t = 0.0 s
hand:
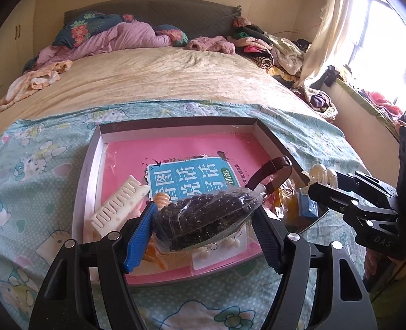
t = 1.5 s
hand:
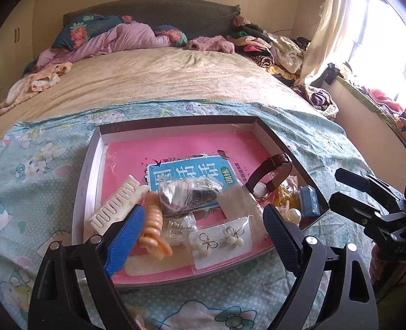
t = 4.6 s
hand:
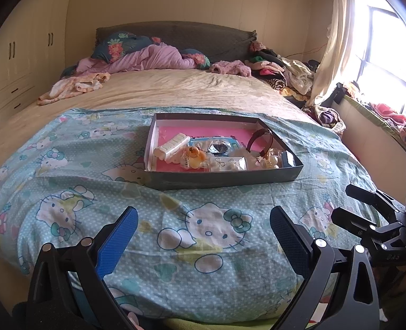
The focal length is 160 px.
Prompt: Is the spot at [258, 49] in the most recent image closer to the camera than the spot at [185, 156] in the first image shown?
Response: No.

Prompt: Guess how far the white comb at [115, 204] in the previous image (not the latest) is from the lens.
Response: 0.138 meters.

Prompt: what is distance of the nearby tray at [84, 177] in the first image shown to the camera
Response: 0.157 meters.

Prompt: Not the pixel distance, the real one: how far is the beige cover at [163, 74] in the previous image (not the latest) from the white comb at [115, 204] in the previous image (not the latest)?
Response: 0.532 meters.

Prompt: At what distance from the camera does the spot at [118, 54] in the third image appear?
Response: 1.014 meters.

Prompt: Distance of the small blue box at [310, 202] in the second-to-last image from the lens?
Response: 0.173 meters.

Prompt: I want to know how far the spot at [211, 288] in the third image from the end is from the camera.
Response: 0.133 meters.

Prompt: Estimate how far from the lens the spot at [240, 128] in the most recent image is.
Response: 0.461 meters.

